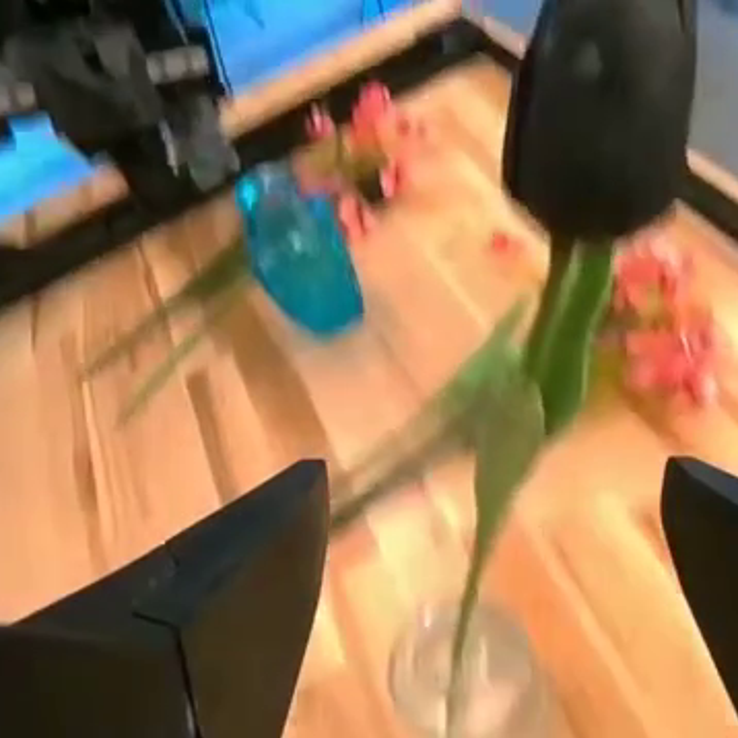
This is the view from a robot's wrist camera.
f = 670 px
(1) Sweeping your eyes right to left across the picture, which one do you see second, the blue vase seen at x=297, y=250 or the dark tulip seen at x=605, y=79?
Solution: the blue vase
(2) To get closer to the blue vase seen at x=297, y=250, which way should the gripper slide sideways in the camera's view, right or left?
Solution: left
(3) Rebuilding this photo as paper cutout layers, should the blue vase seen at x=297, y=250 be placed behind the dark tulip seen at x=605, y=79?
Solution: yes
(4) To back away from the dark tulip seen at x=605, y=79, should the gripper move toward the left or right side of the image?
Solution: left
